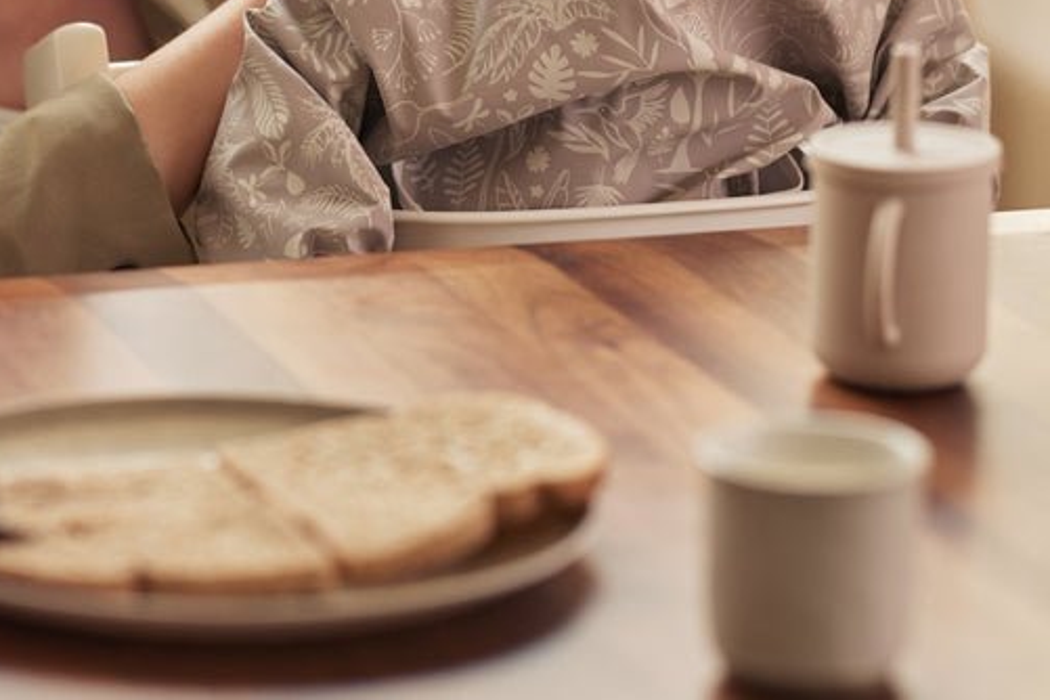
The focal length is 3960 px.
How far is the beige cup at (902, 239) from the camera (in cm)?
137.3
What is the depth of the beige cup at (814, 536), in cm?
116.3
